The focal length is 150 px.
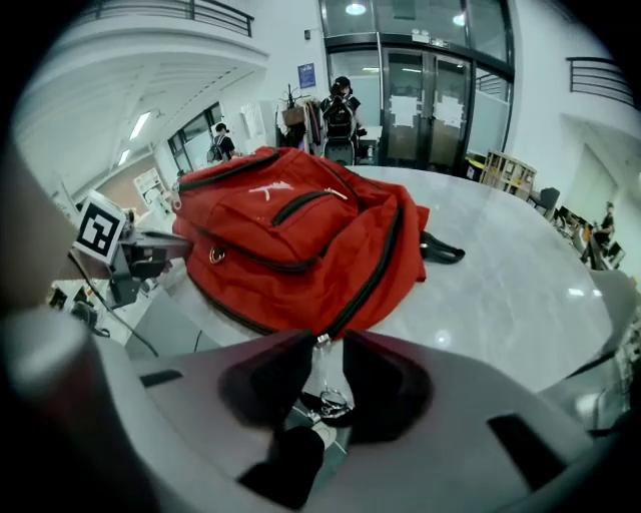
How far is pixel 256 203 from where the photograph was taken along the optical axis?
0.18m

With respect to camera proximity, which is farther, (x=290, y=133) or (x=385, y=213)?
(x=290, y=133)

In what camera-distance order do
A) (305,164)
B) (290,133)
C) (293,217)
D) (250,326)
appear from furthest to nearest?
(290,133) → (305,164) → (293,217) → (250,326)

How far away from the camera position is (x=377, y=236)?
0.19 meters

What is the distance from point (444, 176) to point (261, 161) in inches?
23.18

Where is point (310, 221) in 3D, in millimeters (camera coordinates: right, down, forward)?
(-19, -42, 187)

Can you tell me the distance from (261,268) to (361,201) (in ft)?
0.64

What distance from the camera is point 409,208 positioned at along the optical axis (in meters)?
0.20

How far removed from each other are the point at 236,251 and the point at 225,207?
65 mm

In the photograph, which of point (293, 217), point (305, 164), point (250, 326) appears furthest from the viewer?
point (305, 164)

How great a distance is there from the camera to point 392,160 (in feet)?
8.43

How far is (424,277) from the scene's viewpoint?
163 millimetres

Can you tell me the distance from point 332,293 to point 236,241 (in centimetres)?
13.5

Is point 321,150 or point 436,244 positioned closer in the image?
point 436,244

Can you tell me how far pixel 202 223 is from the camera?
18.7cm

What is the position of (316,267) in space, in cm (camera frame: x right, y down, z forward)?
(-0.9, 1.2, 15.6)

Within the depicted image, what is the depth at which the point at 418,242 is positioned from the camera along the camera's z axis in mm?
176

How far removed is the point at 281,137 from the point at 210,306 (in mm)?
2892

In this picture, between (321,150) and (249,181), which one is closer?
(249,181)

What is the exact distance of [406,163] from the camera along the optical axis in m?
2.52

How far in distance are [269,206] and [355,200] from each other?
0.477 ft

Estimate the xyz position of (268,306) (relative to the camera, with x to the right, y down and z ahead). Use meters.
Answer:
(-0.059, 0.052, 0.146)

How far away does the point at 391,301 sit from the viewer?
0.473ft
